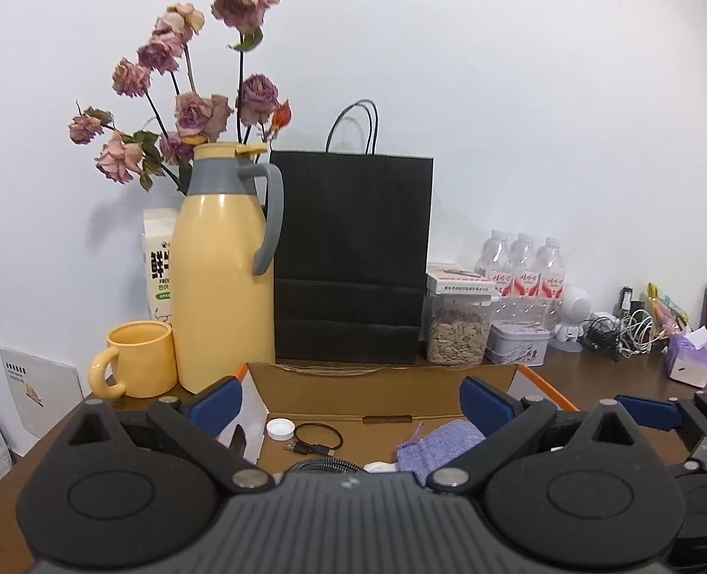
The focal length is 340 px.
- i need the depth for the spot at (190, 108)
Measure in centimeters. Roughly is fine.
- Somewhere near 36 centimeters.
- i need the depth for the spot at (200, 108)
Measure in centimeters. Roughly is fine.
- Somewhere near 36 centimeters.
- i need the depth for the spot at (563, 297)
Measure in centimeters. Roughly is fine.
- Somewhere near 61 centimeters.
- i need the depth for the spot at (393, 383)
Measure in centimeters. Roughly is fine.
- Somewhere near 37 centimeters.
- i need the depth for the spot at (589, 391)
Measure in centimeters. Roughly is fine.
- Somewhere near 44 centimeters.
